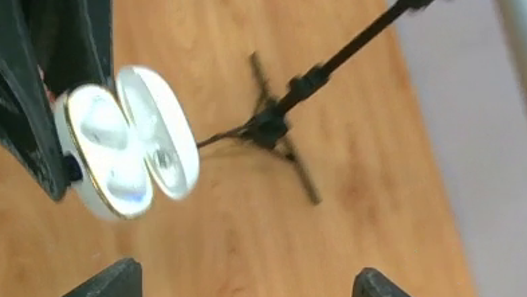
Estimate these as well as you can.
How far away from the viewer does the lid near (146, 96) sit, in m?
roughly 0.215 m
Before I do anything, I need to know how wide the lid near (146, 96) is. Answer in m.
roughly 0.020 m
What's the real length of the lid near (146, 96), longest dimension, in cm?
roughly 5.2 cm
